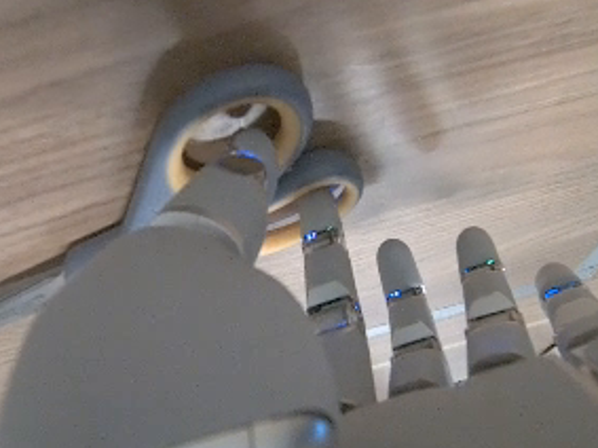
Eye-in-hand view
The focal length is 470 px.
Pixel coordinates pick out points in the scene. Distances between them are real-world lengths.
direct distance the point at x=535, y=123–the point at x=41, y=34 - 0.17 m
deeper object, the point at x=20, y=49 vs the point at x=87, y=214 - the point at x=87, y=214
the point at x=294, y=51 depth value - 0.14 m
